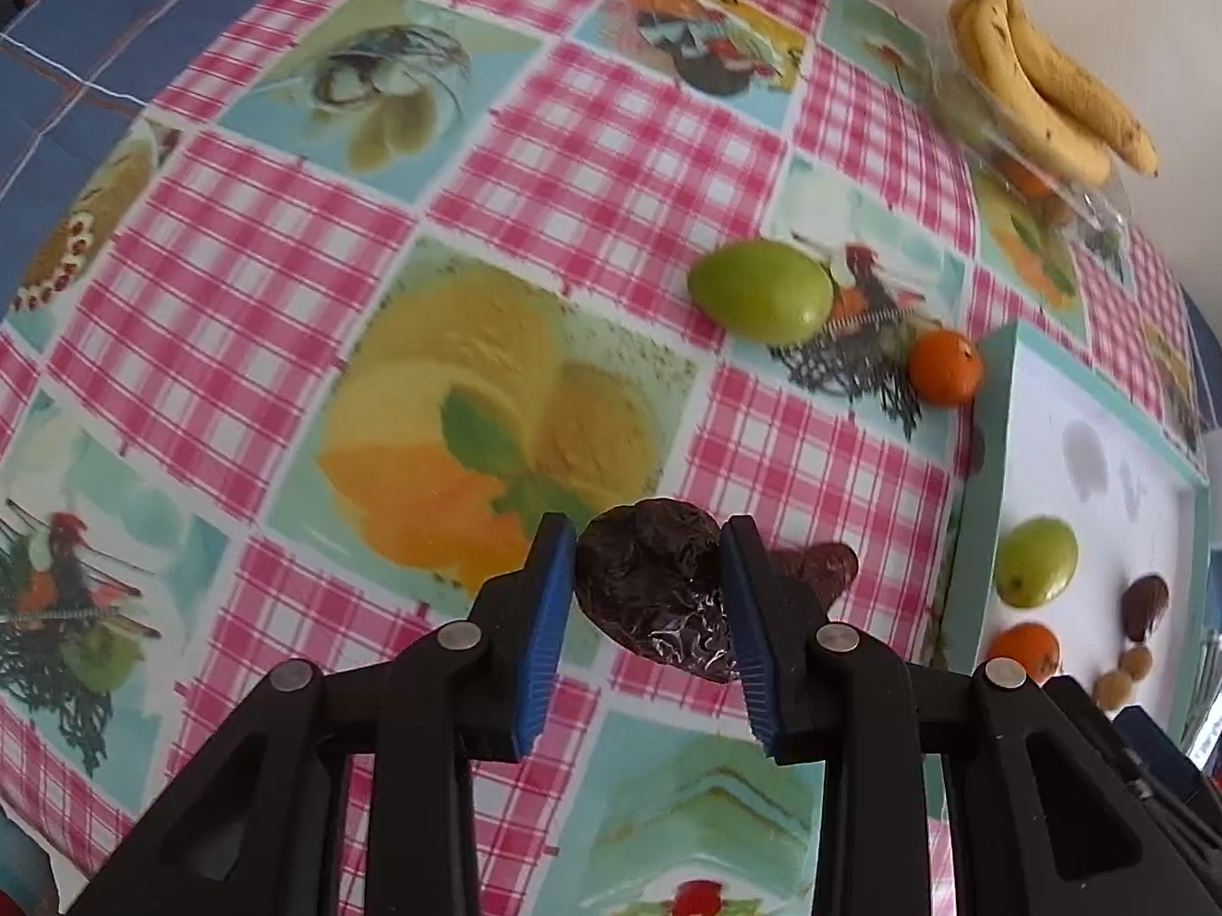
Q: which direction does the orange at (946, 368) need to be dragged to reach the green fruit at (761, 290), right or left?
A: left
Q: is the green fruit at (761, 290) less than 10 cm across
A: yes
